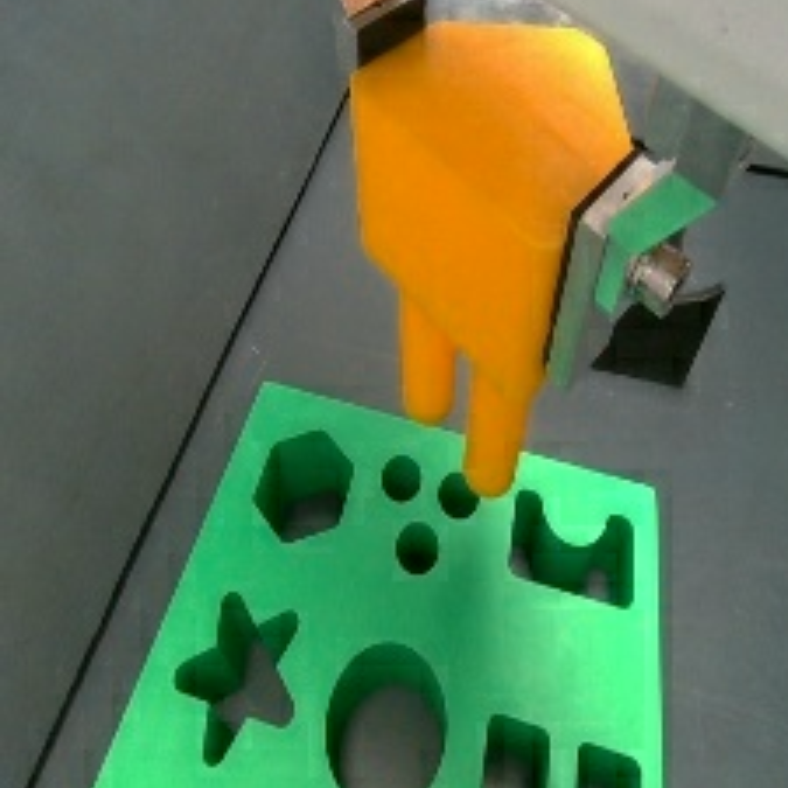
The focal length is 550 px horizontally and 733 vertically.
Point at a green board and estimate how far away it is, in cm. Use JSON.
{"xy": [348, 541], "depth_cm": 27.8}
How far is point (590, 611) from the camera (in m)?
0.264
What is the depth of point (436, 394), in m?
0.198
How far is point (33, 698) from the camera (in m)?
0.268
